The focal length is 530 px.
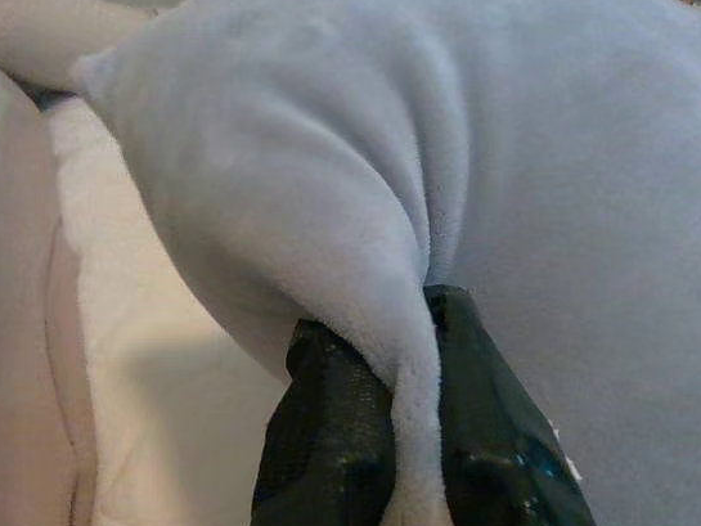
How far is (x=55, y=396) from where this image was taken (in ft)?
1.165

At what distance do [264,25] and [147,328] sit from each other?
13.40 inches

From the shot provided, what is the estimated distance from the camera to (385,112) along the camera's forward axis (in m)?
0.103

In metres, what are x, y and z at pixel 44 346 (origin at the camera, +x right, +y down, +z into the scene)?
(-0.230, 0.063, 0.395)

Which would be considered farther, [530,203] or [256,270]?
[530,203]

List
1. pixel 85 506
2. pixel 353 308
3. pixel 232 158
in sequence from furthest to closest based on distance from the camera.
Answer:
1. pixel 85 506
2. pixel 232 158
3. pixel 353 308

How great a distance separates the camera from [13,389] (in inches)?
13.27

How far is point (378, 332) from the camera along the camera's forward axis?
0.224 ft

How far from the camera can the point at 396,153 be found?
0.328 ft

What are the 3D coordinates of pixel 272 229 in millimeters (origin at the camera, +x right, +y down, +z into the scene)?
(-12, -5, 84)

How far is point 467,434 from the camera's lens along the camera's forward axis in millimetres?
58

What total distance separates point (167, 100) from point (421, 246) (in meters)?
0.071

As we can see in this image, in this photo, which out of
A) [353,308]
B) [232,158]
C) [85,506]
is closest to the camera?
[353,308]

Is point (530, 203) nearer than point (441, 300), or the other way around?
point (441, 300)

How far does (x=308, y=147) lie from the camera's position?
9.3 centimetres

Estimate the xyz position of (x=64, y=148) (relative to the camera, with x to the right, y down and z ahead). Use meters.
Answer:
(-0.387, -0.154, 0.718)

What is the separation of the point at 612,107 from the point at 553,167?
2.1cm

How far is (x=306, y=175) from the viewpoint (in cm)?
8.8

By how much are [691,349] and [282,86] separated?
87mm

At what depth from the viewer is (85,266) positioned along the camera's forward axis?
1.584 ft

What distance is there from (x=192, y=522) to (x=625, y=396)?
26.3 cm

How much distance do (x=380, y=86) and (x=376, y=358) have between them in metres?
0.060

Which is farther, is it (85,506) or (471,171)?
(85,506)
